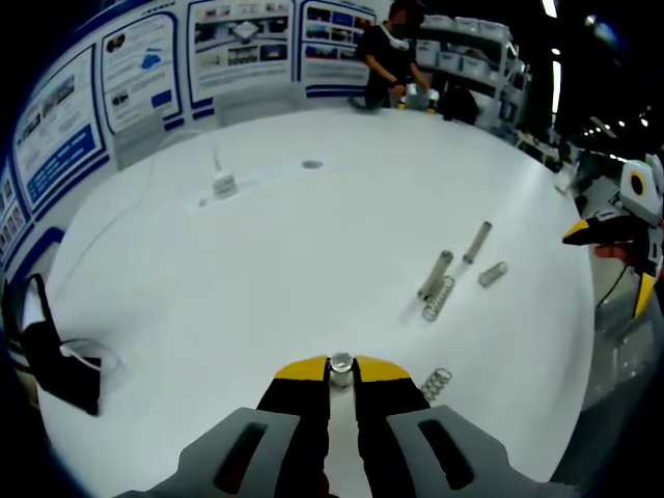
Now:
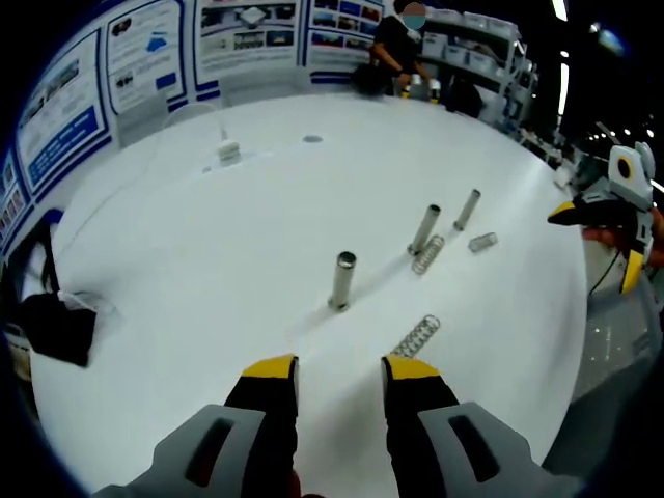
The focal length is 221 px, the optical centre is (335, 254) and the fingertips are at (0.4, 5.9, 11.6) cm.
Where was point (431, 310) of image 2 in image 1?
[442, 357]
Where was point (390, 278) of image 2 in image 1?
[401, 326]
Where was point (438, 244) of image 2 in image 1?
[449, 285]
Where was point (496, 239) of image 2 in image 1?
[506, 268]
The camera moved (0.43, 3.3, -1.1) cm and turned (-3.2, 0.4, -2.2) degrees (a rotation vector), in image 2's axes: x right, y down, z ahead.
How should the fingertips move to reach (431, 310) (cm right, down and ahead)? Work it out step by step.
Match in image 1: (442, 357)
Lens distortion: too large to triangulate
Depth by eye ≈ 17.5 cm
Right of the camera ≈ 8.3 cm
Down from the camera ≈ 4.9 cm
From the fingertips = (right, down, depth) − fingertips = (8.3, 4.9, 17.5) − (0.4, 5.9, 11.6) = (7.9, -1.0, 5.9) cm
Between the fingers? no
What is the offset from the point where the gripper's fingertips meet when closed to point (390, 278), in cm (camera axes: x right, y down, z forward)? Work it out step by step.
Match in image 1: (401, 326)
Lens distortion: too large to triangulate
Depth by eye ≈ 19.5 cm
Right of the camera ≈ 5.0 cm
Down from the camera ≈ 2.2 cm
From the fingertips = (right, down, depth) − fingertips = (5.0, 2.2, 19.5) − (0.4, 5.9, 11.6) = (4.6, -3.7, 7.9) cm
Between the fingers? no
